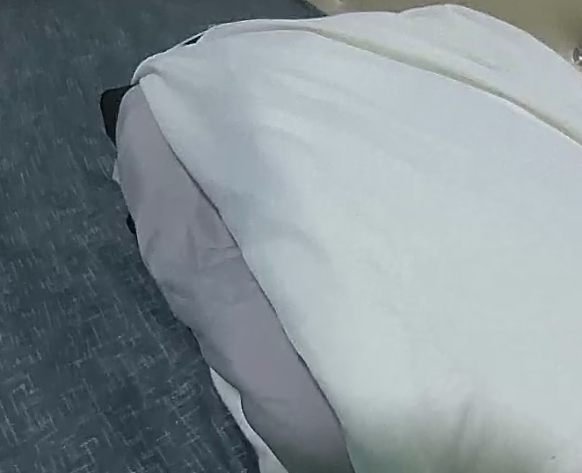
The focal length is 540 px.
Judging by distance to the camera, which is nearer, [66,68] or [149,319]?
[149,319]

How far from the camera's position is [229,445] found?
286 mm

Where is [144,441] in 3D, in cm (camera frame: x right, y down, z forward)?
(-9.0, 11.4, 28.7)

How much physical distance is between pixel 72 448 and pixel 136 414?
1.80 inches

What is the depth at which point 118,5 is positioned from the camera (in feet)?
1.991

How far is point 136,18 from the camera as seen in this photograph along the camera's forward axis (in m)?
0.593

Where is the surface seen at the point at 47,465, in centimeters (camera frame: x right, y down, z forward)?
(-15.0, 12.2, 26.8)

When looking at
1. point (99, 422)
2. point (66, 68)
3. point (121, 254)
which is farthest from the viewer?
point (66, 68)

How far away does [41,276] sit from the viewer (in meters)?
0.353

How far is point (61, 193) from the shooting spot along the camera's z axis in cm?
40.7

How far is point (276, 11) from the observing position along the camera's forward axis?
2.058ft

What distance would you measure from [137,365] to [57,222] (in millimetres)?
144

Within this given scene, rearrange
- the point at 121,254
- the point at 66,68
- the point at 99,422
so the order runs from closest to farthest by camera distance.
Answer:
the point at 99,422, the point at 121,254, the point at 66,68

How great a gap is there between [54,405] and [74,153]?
230 mm

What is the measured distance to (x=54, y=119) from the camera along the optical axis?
1.530 feet

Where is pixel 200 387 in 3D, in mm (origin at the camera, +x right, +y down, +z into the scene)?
(-56, 88, 308)

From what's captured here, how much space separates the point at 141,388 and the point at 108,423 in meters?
0.030

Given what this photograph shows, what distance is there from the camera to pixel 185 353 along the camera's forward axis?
32.2 centimetres

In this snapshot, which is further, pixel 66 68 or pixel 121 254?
pixel 66 68

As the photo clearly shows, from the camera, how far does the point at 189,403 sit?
30.2 cm

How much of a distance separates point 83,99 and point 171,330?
28.4 centimetres

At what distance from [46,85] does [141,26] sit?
141 mm
